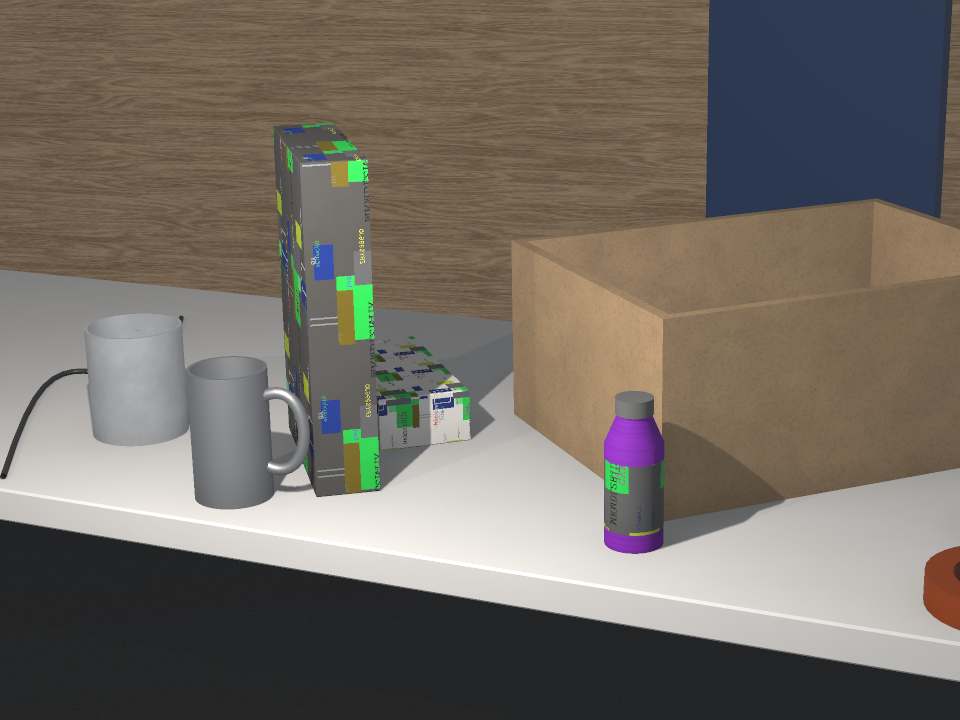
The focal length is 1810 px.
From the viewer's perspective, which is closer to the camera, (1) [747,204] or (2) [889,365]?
(2) [889,365]

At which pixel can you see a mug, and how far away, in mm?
(136, 379), 1645 mm

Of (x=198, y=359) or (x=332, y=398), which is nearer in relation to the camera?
(x=332, y=398)

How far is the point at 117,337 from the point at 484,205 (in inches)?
117.53

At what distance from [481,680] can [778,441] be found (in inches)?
55.44

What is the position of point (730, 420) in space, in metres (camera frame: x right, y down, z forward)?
(0.202, 0.049, 1.463)

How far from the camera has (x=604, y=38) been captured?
4.455 m

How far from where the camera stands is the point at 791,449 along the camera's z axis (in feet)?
4.900

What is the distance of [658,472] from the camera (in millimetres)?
1391

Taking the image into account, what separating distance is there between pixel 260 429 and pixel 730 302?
520 mm

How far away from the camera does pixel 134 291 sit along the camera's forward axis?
7.216 feet

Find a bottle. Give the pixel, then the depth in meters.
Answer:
[634, 477], 1.384 meters

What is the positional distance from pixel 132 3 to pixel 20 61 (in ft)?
1.219

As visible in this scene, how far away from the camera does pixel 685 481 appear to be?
1.462 m

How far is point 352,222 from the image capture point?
1.470 meters

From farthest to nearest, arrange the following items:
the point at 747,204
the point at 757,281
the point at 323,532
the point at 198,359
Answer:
the point at 747,204, the point at 198,359, the point at 757,281, the point at 323,532

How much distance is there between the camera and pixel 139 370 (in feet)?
5.391

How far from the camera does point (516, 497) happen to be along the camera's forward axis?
1521 millimetres

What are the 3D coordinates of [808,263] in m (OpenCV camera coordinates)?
(0.326, -0.096, 1.799)
